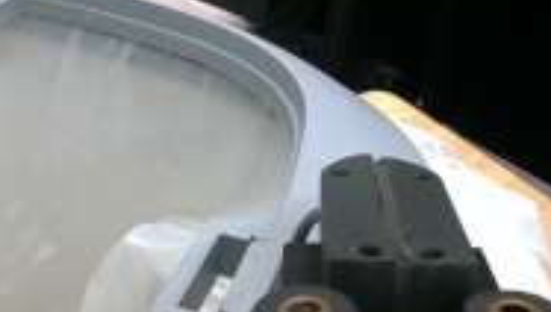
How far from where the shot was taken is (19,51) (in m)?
0.211

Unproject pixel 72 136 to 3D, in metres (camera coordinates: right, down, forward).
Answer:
(-0.066, -0.006, 0.219)

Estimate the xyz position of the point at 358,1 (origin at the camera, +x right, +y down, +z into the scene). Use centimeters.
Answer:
(20.5, -37.3, 159.2)

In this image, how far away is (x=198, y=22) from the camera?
18.9 cm

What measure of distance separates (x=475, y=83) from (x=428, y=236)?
4.802 feet

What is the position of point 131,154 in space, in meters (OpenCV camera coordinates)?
(-0.046, 0.000, 0.213)

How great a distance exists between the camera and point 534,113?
1358mm

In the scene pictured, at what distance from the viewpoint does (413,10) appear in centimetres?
157.4

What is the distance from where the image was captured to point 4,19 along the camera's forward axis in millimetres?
201

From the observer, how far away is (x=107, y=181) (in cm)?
22.0

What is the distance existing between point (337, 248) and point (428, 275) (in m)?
0.013

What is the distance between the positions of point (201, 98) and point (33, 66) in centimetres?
5.8

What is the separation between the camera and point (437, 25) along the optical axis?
1.524 m

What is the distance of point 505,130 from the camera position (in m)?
1.435

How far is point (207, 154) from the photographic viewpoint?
0.197m
